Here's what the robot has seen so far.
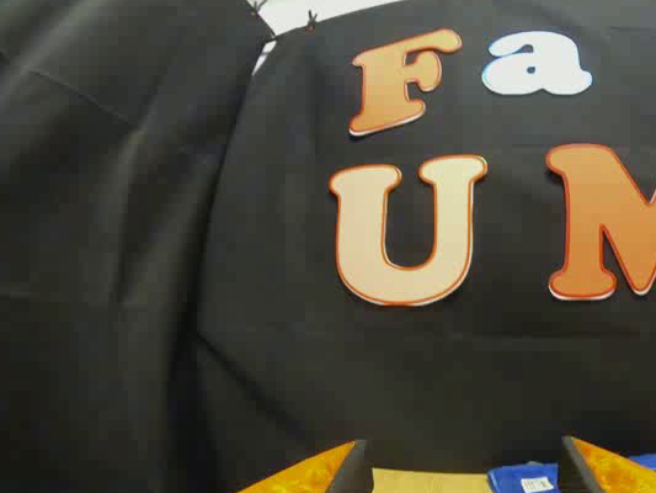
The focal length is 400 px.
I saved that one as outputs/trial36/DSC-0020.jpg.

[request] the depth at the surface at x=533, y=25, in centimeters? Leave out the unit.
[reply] 69.7
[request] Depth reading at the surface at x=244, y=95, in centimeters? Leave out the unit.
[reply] 104.1
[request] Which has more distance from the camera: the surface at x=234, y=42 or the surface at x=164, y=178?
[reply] surface at x=234, y=42
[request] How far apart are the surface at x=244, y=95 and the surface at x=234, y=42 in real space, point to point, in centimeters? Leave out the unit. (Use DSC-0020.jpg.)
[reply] 21.3
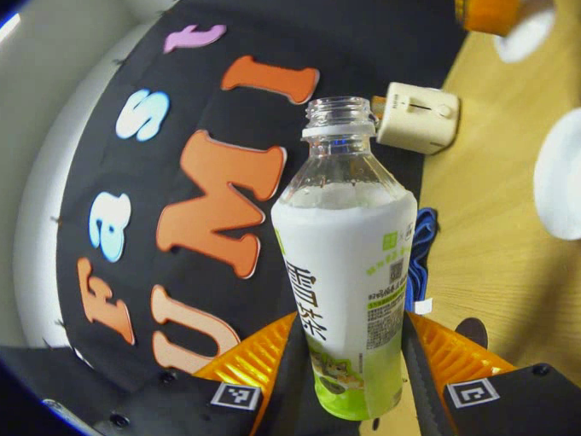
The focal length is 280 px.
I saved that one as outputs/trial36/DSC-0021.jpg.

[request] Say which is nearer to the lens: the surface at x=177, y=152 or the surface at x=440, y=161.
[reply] surface at x=440, y=161
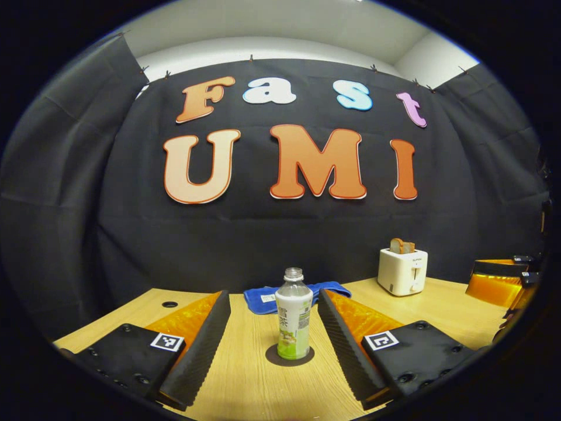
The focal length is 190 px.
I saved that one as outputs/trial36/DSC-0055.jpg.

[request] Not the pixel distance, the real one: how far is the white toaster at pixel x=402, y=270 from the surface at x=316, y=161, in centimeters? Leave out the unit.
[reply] 49.8
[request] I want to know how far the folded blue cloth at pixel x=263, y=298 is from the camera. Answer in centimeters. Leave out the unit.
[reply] 51.6
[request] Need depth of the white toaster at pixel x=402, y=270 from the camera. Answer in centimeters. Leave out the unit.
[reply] 46.3
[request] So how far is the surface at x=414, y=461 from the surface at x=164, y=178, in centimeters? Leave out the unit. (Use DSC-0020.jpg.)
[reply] 80.4
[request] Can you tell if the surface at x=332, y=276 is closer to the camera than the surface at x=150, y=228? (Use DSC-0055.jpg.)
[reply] nope
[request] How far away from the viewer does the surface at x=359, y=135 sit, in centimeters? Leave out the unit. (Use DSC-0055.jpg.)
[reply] 65.0
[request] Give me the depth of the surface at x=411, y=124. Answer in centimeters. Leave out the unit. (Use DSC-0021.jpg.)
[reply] 47.7
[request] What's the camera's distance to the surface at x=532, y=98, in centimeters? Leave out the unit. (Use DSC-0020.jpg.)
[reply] 64.3
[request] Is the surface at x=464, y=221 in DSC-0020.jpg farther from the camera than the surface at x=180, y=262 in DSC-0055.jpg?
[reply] yep
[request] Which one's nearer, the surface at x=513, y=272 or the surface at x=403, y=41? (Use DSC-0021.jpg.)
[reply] surface at x=513, y=272
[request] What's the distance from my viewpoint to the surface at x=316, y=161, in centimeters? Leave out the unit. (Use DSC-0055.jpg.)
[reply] 61.3
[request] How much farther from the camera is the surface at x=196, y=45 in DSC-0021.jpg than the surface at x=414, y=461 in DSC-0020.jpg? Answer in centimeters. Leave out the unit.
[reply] 9.8
